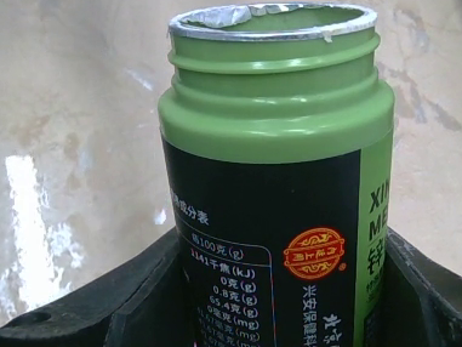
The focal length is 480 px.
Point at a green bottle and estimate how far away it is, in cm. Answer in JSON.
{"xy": [277, 108], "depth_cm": 8.1}
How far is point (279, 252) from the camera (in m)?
0.091
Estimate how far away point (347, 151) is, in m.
0.085
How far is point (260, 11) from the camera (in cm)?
11.0
